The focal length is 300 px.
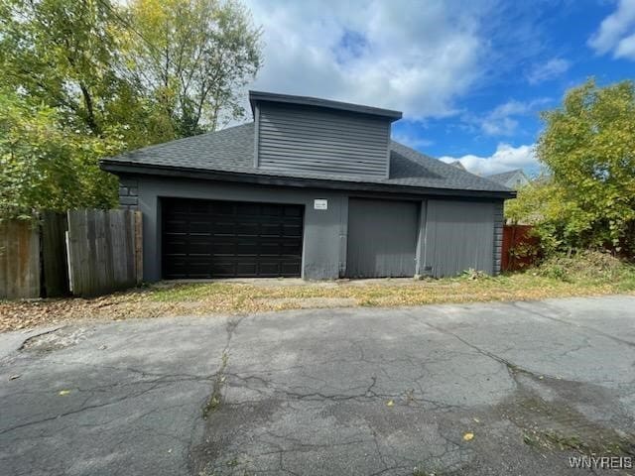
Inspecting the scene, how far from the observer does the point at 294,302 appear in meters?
5.66

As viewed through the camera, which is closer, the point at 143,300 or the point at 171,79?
the point at 143,300

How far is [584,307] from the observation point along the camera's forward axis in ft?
19.3

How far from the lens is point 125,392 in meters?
2.68

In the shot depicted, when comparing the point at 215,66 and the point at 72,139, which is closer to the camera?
the point at 72,139

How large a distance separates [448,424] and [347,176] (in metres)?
6.71

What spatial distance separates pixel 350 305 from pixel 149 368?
11.4ft

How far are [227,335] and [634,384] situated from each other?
4.55 m

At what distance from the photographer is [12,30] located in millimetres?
9820

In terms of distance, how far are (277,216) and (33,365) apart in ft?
18.0

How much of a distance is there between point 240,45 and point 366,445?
2084 cm

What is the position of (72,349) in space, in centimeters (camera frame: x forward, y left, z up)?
(356, 294, -134)

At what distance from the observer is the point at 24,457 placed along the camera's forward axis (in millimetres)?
1910

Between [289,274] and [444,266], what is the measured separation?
4.53 metres

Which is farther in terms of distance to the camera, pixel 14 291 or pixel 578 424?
pixel 14 291

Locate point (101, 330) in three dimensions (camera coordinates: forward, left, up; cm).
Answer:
(416, 302, -130)

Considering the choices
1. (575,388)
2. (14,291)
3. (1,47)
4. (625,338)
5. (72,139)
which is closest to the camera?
(575,388)

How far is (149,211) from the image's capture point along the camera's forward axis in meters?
6.88

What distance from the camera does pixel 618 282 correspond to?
26.8 feet

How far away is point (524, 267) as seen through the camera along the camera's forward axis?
9.95 meters

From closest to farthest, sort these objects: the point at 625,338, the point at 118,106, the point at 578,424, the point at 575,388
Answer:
1. the point at 578,424
2. the point at 575,388
3. the point at 625,338
4. the point at 118,106

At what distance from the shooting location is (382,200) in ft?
27.8

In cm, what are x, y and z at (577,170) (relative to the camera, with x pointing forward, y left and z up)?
(908, -797, 208)
